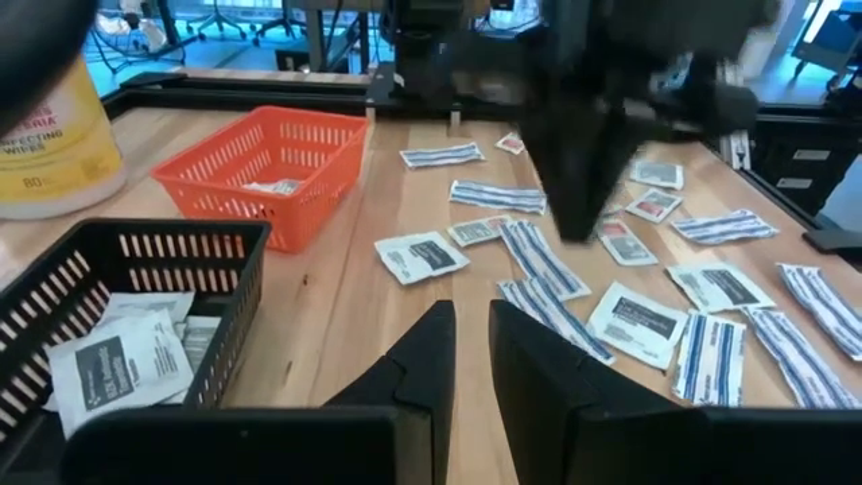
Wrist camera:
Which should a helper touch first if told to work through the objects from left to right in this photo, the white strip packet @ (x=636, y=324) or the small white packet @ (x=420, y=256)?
the small white packet
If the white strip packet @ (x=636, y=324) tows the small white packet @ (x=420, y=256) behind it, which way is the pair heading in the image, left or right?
right
